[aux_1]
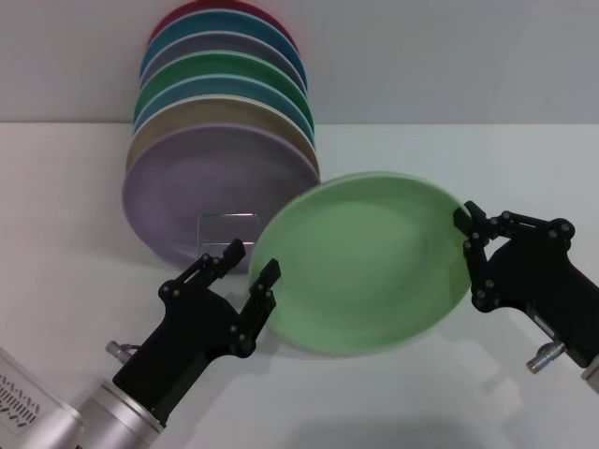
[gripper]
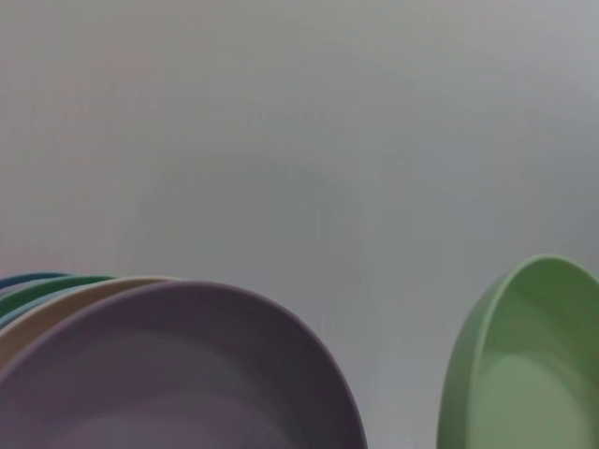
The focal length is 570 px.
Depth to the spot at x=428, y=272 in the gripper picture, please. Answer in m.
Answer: 0.55 m
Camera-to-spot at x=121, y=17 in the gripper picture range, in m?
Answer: 0.43 m
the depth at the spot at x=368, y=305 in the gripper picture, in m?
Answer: 0.52 m
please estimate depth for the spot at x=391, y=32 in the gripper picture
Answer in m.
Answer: 0.53 m
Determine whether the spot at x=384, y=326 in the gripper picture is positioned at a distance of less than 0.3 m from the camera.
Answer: No
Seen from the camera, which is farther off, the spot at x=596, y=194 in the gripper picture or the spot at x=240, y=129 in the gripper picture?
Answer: The spot at x=596, y=194 in the gripper picture
